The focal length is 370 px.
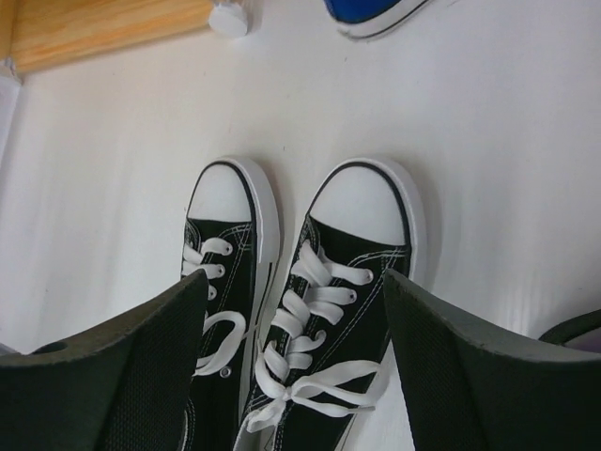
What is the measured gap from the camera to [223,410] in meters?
0.267

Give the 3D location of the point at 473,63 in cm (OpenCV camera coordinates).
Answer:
(12.1, -11.3, 25.1)

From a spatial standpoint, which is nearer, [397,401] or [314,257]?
[314,257]

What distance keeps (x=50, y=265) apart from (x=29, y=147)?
0.594ft

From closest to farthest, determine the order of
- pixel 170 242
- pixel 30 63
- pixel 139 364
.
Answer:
1. pixel 139 364
2. pixel 170 242
3. pixel 30 63

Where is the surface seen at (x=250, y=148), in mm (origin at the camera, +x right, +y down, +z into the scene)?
(-44, -70, 332)

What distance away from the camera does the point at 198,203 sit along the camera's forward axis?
0.987ft

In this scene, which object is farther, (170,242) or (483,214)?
(170,242)

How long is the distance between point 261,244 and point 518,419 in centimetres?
23.2

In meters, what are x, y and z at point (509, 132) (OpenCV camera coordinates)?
(0.137, -0.061, 0.236)

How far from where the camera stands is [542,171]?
226 mm

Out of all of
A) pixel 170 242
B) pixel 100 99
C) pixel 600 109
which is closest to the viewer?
pixel 600 109

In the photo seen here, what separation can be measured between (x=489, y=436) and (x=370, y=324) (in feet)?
0.545

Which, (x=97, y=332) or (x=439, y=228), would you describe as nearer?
(x=97, y=332)

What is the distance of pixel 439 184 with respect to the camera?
25.3cm

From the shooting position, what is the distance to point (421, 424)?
0.324ft

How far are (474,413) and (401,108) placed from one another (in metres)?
0.241

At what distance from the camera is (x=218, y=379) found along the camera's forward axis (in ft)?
0.871

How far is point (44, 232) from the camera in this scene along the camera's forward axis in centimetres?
47.2

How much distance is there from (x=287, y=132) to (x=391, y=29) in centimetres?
11.3

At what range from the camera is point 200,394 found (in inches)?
10.17

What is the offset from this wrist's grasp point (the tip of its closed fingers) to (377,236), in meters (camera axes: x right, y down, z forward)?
(0.051, -0.015, 0.080)

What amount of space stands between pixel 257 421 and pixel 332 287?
0.294 feet

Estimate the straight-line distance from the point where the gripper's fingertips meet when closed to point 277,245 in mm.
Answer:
147

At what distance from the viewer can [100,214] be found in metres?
0.421

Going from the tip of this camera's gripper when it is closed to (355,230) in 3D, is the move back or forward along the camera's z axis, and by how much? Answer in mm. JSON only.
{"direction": "forward", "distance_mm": 85}

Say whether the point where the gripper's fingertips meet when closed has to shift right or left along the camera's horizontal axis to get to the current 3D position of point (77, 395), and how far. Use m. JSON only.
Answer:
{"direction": "left", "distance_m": 0.034}
